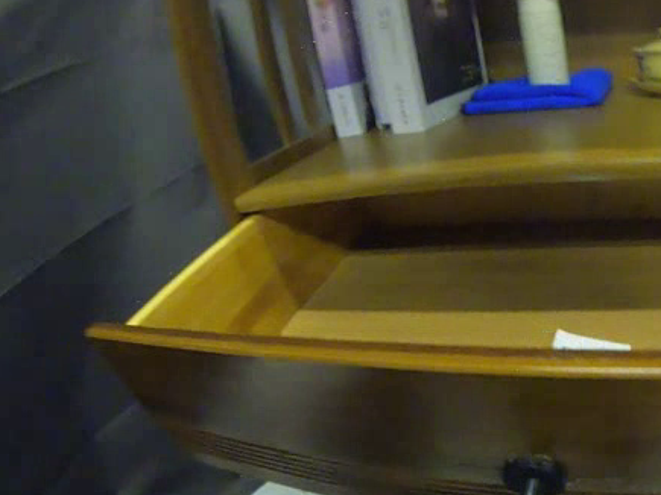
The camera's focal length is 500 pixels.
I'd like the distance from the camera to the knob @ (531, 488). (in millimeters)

about 158 mm

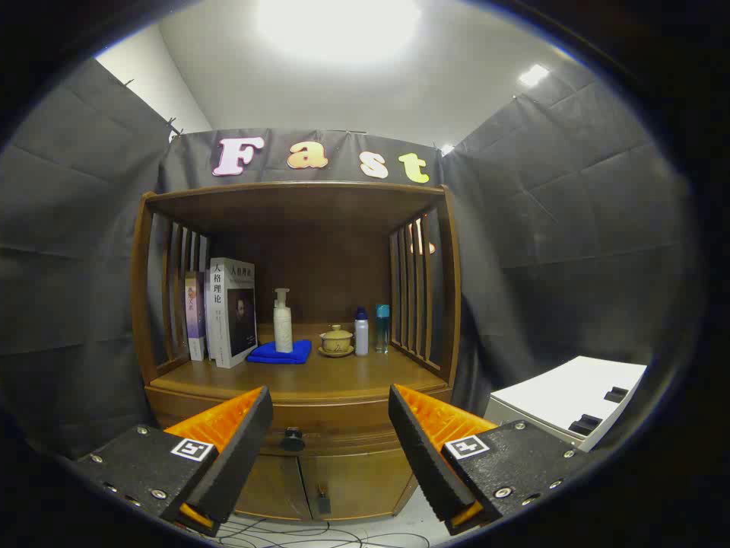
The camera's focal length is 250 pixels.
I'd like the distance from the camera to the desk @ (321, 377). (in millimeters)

about 425 mm

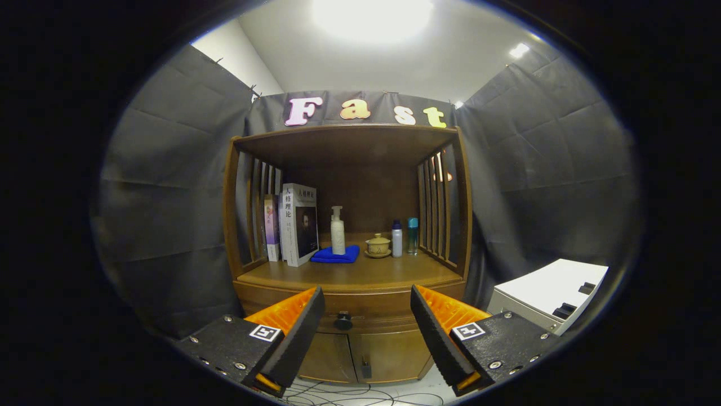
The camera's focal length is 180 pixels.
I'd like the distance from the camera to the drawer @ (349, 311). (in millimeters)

about 315 mm

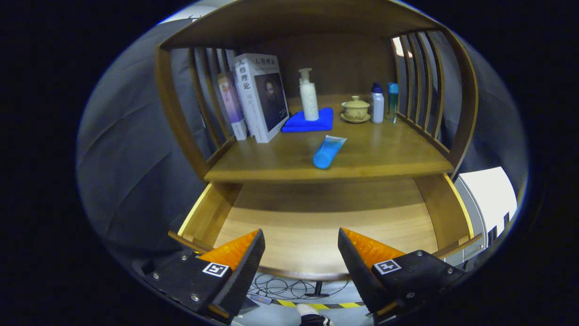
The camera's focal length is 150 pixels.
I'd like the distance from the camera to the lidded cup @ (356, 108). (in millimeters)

about 359 mm

